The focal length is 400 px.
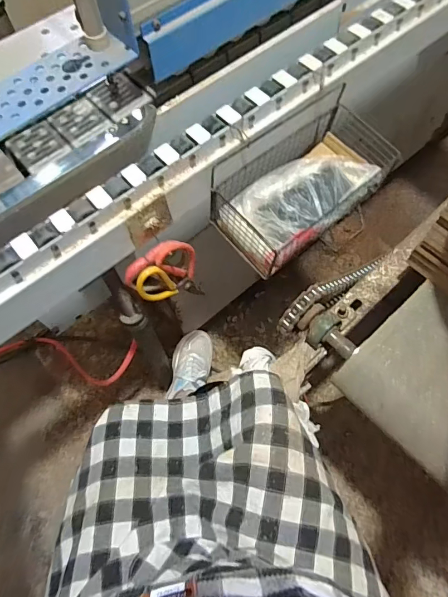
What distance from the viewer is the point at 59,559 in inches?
20.68

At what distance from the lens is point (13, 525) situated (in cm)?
114.1

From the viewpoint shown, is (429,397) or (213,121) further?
(429,397)

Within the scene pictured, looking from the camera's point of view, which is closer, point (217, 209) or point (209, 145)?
point (209, 145)

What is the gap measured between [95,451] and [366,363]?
421 mm

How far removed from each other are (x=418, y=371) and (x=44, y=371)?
45.11 inches

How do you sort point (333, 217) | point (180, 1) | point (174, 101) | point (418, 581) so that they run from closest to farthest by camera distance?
point (180, 1)
point (174, 101)
point (333, 217)
point (418, 581)

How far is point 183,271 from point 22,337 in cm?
94.8

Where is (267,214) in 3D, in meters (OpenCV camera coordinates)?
(0.066, -0.127, 0.611)

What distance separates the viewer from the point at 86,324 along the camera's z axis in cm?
137.9

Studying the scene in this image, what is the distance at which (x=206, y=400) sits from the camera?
638mm

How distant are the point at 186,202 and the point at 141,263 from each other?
0.106 metres

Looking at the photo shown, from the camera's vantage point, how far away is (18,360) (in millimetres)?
1325

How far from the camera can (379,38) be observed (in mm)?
604

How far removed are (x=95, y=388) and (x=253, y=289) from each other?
620 mm

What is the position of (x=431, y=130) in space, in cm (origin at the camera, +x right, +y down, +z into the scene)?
(73.7, -60.0, 143.2)

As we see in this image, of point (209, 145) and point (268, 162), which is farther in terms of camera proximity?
point (268, 162)

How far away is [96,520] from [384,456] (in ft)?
3.104

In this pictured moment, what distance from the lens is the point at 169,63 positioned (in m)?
0.506

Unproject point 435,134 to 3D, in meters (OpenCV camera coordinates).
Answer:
(0.798, -0.619, 1.517)

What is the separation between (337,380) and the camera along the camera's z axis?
61.9 cm

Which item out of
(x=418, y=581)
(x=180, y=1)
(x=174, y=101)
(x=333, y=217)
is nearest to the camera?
(x=180, y=1)

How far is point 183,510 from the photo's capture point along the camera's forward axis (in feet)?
1.780
